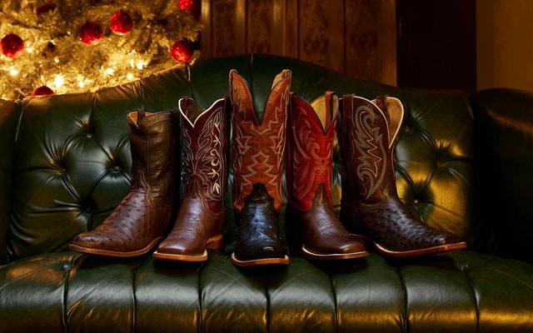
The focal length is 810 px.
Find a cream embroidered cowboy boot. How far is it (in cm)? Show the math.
Pixel: (380, 181)
Endpoints: (350, 95), (406, 255)
Span in pixels = sqrt((406 - 350)^2 + (255 - 95)^2) = 170 px
True span ≈ 36.0 cm
Distance = focal length * true span / span in pixels = 810 * 36.0 / 170 = 171.5 cm
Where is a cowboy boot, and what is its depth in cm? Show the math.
Pixel: (259, 171)
Endpoints: (257, 263), (276, 77)
Span in pixels = sqrt((276 - 257)^2 + (263 - 77)^2) = 187 px
True span ≈ 38.8 cm
Distance = focal length * true span / span in pixels = 810 * 38.8 / 187 = 168.1 cm
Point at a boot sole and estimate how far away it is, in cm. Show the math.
Pixel: (418, 251)
Endpoints: (378, 252), (465, 246)
Span in pixels = sqrt((465 - 378)^2 + (252 - 246)^2) = 87 px
True span ≈ 16.7 cm
Distance = focal length * true span / span in pixels = 810 * 16.7 / 87 = 155.5 cm
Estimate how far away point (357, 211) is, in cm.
172.7
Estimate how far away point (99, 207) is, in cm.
185.2
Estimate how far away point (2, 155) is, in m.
1.829
